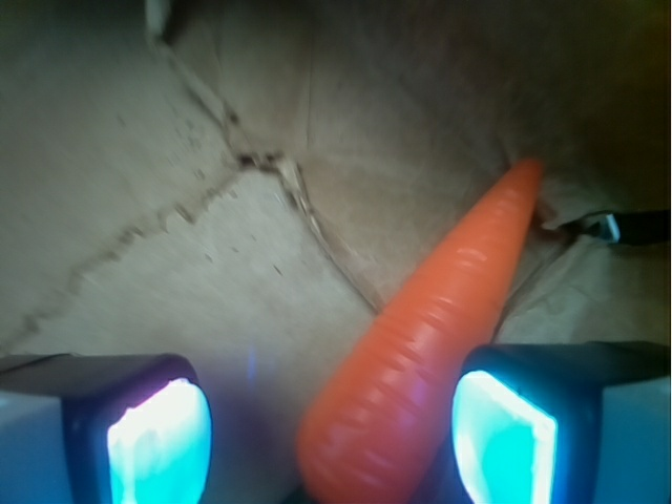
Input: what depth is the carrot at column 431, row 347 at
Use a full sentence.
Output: From where the picture was taken, the carrot at column 431, row 347 is about 0.072m away.
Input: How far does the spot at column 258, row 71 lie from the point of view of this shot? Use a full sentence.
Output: In camera coordinates, the spot at column 258, row 71 has a depth of 0.104m.
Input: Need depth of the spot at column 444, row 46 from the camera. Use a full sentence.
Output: Along the camera's viewing axis, the spot at column 444, row 46 is 0.102m out.
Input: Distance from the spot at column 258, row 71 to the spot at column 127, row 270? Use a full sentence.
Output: The 3D distance between the spot at column 127, row 270 and the spot at column 258, row 71 comes to 0.070m.
